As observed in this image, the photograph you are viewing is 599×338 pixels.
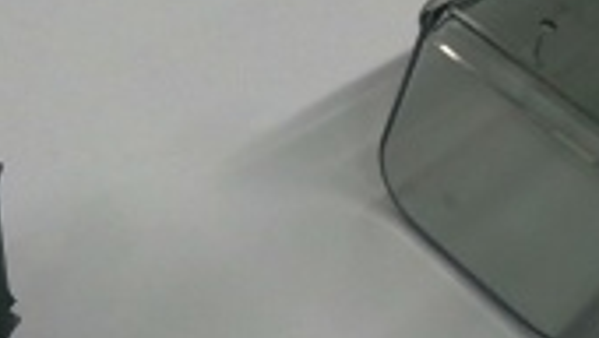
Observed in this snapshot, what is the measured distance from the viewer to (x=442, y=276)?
15.8 cm

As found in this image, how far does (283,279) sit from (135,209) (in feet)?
0.109

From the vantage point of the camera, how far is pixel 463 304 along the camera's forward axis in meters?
0.155

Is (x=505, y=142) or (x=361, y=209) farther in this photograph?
(x=361, y=209)

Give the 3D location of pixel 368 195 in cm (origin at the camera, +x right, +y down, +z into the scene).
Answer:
(1.5, 0.6, 16.9)

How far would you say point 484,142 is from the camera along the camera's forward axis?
0.138m

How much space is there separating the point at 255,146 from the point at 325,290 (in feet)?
0.127

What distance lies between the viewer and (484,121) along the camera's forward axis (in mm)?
135

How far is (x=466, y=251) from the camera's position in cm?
15.6

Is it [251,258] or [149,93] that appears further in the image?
[149,93]

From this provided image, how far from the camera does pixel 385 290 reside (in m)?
0.154

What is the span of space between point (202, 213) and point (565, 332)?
7.5cm

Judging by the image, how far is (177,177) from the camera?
0.162m

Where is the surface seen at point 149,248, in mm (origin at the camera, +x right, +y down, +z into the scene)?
(-29, 15, 150)

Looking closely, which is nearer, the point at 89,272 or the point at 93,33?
the point at 89,272

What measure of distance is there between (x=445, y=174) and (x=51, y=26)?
0.102m

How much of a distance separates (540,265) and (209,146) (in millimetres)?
74

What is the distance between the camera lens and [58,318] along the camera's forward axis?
0.450ft

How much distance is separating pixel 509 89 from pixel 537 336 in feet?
0.176

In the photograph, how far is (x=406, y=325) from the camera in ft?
0.490

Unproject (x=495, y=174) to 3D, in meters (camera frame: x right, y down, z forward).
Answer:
(0.035, 0.001, 0.139)
